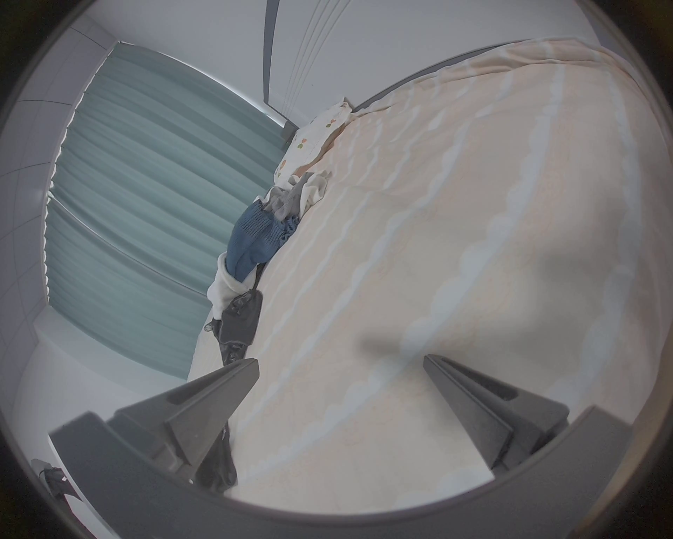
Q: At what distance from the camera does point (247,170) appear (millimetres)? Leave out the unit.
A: 1304
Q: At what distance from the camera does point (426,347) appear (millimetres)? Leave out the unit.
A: 93
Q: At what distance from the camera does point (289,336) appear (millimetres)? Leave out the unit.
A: 214
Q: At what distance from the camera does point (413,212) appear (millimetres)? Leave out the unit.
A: 149
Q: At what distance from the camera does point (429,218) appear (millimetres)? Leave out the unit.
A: 133
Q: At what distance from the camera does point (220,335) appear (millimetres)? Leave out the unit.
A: 308
